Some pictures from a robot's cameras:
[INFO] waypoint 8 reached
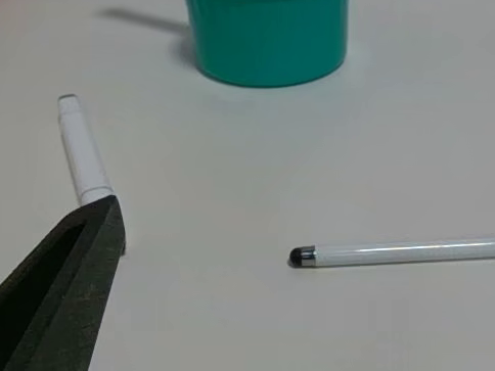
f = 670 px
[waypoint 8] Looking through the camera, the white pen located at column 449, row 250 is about 29.5 cm away.
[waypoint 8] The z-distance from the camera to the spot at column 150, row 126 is 42.2 cm.
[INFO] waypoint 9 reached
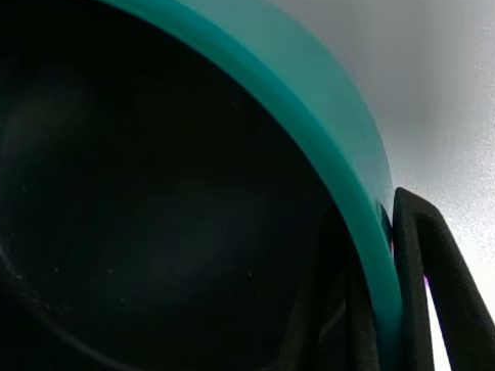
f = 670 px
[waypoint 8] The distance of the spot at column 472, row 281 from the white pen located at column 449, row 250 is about 1.9 cm.
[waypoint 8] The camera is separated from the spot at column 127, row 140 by 41.0 cm.
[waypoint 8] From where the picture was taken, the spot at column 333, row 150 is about 38.1 cm away.
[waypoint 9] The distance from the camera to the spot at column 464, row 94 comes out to 16.6 cm.
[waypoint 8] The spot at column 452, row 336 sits 25.7 cm from the camera.
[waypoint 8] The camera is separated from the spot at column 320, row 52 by 43.9 cm.
